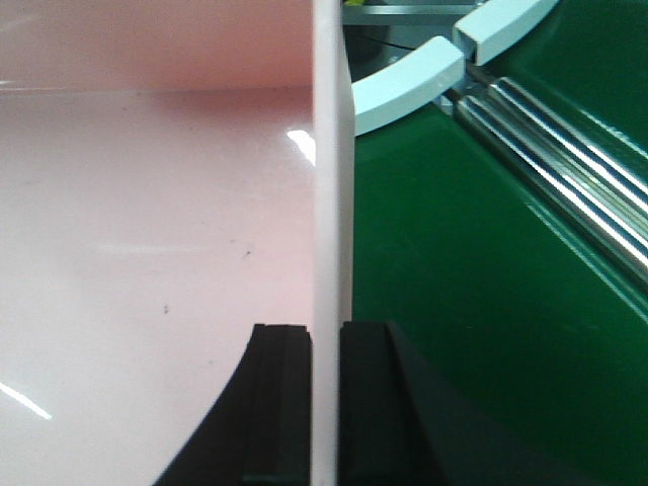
- the spot at [56, 254] depth estimate: 20 cm.
- the spot at [502, 346] depth estimate: 39 cm.
- the spot at [135, 400] depth estimate: 19 cm.
- the spot at [280, 421] depth estimate: 8 cm.
